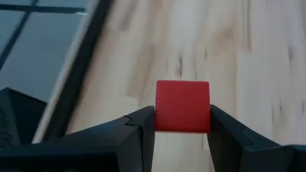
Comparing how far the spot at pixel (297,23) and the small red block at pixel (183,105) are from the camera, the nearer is the small red block at pixel (183,105).
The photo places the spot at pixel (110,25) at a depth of 31 cm.
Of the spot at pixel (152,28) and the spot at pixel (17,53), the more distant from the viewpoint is the spot at pixel (17,53).
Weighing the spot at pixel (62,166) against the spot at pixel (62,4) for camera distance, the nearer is the spot at pixel (62,166).
